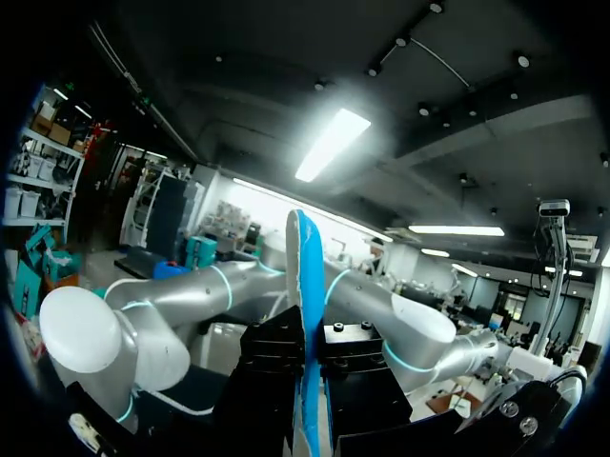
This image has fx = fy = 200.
1. Depth order question: does pixel x=406, y=119 come after pixel x=171, y=133 going away from the camera?
No
2. How far is pixel x=274, y=166 to pixel x=406, y=119, in centimetres? A rough figure will do.
463
3. From the camera, how far is pixel x=370, y=174, in centimetres? A rough figure will do.
374
4. Could you tell me how far apart pixel x=171, y=133 and pixel x=370, y=174 really are, in centimetres? A rough figure will do.
460
5. What distance is there between pixel x=318, y=137 and pixel x=159, y=154, in centimetres? A rough figure will do.
516
6. Let me know the depth of pixel x=274, y=166. (in centimetres) A rough figure will do.
601
7. Is pixel x=159, y=154 nearer the camera than pixel x=318, y=137, or is it the reverse?
pixel x=318, y=137
